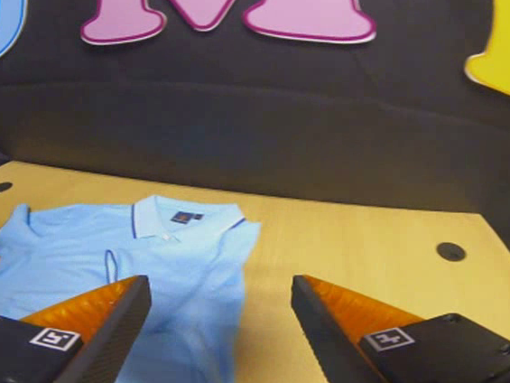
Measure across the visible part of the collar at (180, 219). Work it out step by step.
Actual size ~ 16.1 cm
Opposite edges: (133, 215), (236, 224)
Apparent size = sqrt((236 - 133)**2 + (224 - 215)**2) = 103 px
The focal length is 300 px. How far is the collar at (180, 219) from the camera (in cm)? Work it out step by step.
Distance from the camera = focal length * actual size / apparent size = 300 * 16.1 / 103 = 46.9 cm
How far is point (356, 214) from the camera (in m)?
0.440
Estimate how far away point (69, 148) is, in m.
0.567
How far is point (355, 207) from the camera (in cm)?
45.9
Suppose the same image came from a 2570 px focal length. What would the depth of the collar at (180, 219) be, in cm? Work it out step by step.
Distance from the camera = focal length * actual size / apparent size = 2570 * 16.1 / 103 = 401.7 cm
